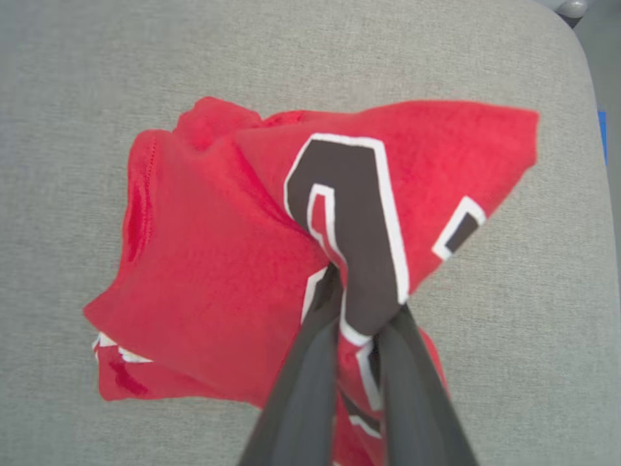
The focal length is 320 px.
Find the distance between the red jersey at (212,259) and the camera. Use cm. 15.9 centimetres
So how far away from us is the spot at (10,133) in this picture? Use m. 0.238 metres
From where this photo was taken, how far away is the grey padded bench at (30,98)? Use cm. 24.4 centimetres
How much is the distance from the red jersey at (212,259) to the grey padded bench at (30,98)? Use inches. 8.3 inches
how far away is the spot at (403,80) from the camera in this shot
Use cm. 25.0 centimetres
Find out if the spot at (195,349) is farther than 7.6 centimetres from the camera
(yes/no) yes
